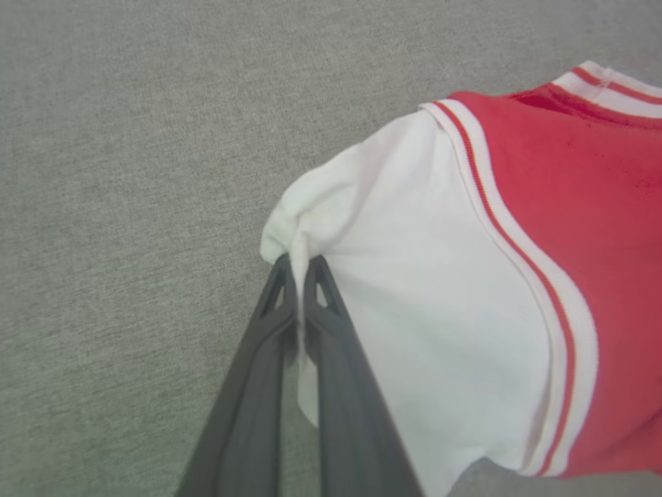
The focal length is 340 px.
Q1. Range to point (634, 26)?
[A] 21 cm [B] 45 cm
A1. A

Q2. Check if point (554, 54) is closer to camera than point (558, 206).
[A] No [B] Yes
A2. A

Q3. Estimate how far point (634, 26) lies from point (558, 206) in the physical scene.
[A] 36 cm [B] 74 cm [C] 17 cm [D] 8 cm
A3. C

Q4. Find the depth of point (68, 288).
[A] 13 cm [B] 8 cm
A4. A

